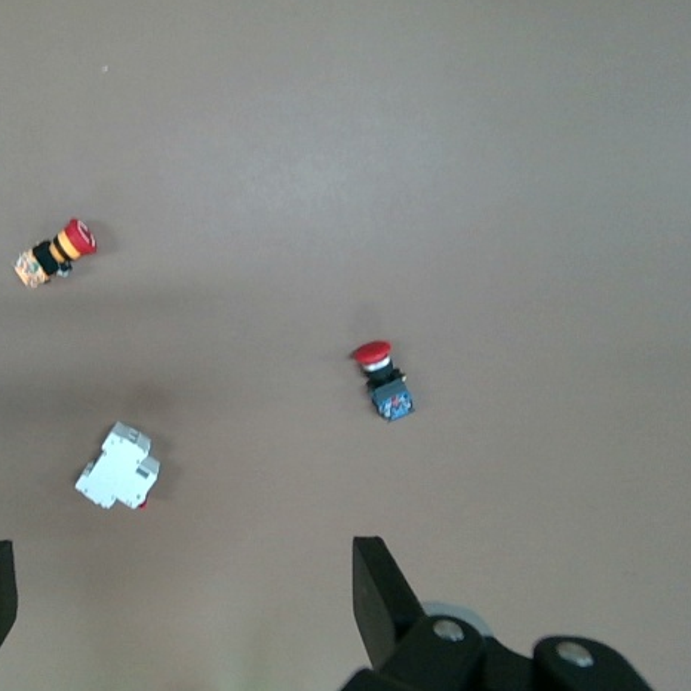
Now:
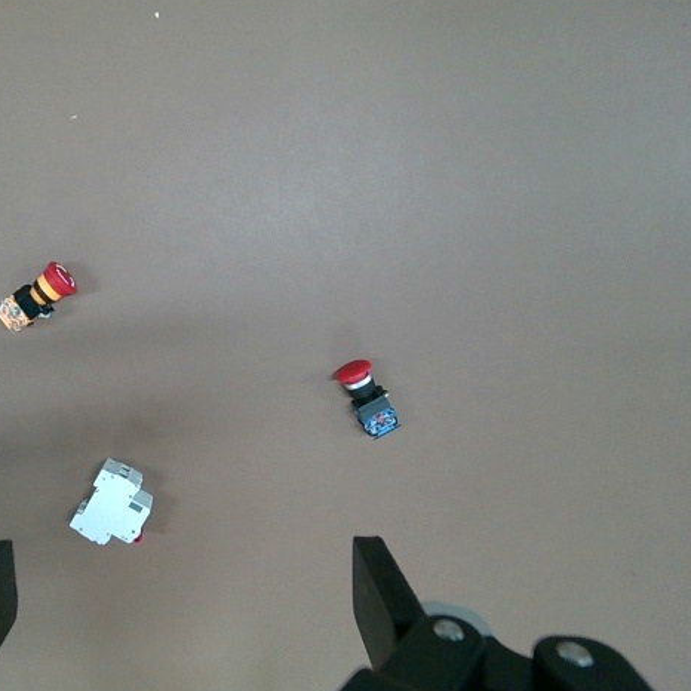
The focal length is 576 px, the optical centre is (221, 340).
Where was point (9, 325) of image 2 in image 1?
[26, 280]
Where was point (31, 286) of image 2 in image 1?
[51, 242]
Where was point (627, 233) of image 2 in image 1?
[666, 231]
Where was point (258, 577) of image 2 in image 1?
[259, 550]
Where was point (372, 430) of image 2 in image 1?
[386, 413]
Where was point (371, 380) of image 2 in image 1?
[389, 362]
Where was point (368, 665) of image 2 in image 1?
on the gripper
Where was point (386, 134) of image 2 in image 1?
[427, 109]
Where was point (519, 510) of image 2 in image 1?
[526, 503]
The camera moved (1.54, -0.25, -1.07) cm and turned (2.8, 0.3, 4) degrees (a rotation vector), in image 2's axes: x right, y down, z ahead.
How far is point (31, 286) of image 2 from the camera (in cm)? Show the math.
Match in image 1: (51, 242)
Lens distortion: small
Corrected for the turn = (51, 242) rotated by (-2.8, -0.3, -4) degrees = (43, 283)
Parallax in x = 43 - 31 = 12 px
Pixels from centre = 43 - 221 = -178 px
Depth = (focal length * move right - pixels from centre * move ahead) / parallax = (576 * 1.54 - (-178) * (-1.07)) / 12 = (887.04 - 190.46) / 12 = 696.58 / 12 = 58.0 cm
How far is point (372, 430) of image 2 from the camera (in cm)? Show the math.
Match in image 1: (386, 413)
Lens distortion: small
Corrected for the turn = (386, 413) rotated by (-2.8, -0.3, -4) degrees = (390, 430)
Parallax in x = 390 - 372 = 18 px
Pixels from centre = 390 - 221 = 169 px
Depth = (focal length * move right - pixels from centre * move ahead) / parallax = (576 * 1.54 - 169 * (-1.07)) / 18 = (887.04 - (-180.83)) / 18 = 1067.87 / 18 = 59.3 cm
